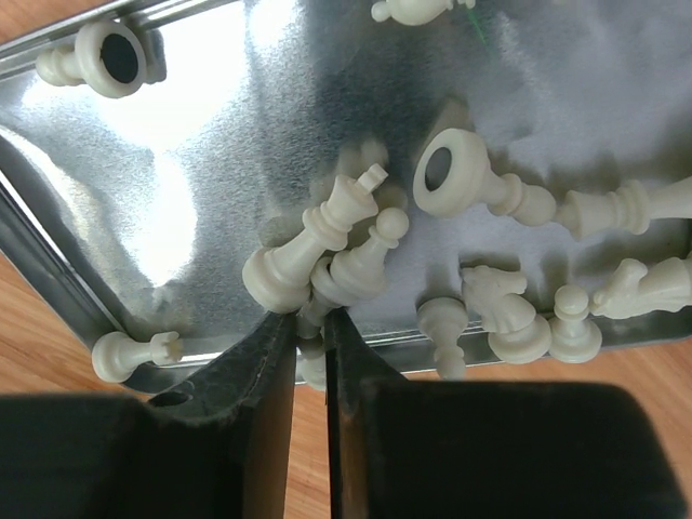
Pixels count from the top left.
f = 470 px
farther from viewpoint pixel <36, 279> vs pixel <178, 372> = pixel <178, 372>
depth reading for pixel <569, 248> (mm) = 130
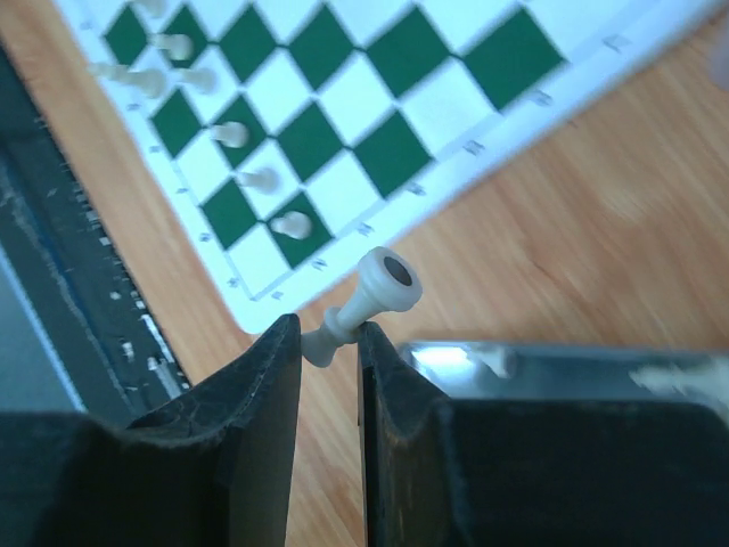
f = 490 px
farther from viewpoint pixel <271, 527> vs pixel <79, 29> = pixel <79, 29>
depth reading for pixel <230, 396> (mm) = 87
